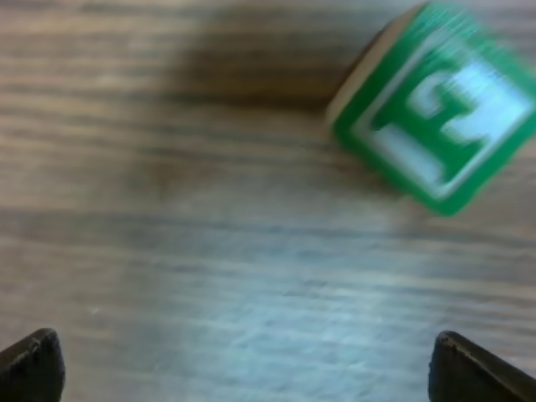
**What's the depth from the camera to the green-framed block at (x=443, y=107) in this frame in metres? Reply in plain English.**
Its depth is about 0.079 m.

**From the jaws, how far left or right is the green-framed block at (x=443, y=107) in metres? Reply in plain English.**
About 0.035 m to the right, I think.

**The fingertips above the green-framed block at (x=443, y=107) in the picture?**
No.

